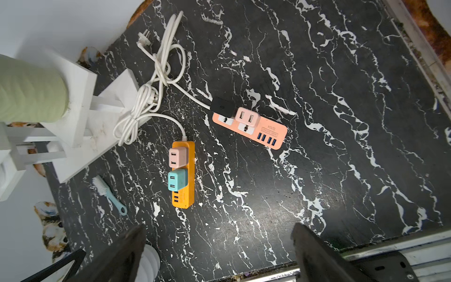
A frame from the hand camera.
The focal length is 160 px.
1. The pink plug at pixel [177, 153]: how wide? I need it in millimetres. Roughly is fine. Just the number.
42
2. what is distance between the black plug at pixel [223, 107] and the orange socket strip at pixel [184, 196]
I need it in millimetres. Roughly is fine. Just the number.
232
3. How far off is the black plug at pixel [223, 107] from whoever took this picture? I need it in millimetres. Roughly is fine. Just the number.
300
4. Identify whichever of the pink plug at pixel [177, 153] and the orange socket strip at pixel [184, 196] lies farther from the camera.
orange socket strip
